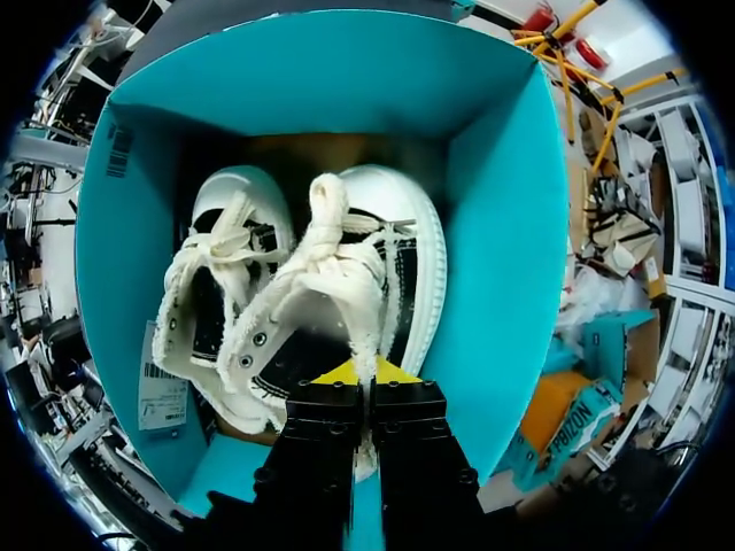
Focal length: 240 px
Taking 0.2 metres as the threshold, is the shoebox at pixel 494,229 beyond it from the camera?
no
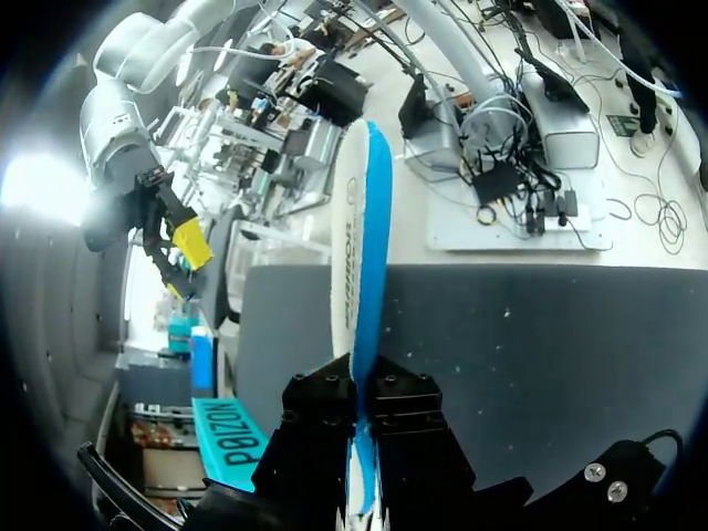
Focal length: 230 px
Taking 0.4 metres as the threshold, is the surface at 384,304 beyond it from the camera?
no
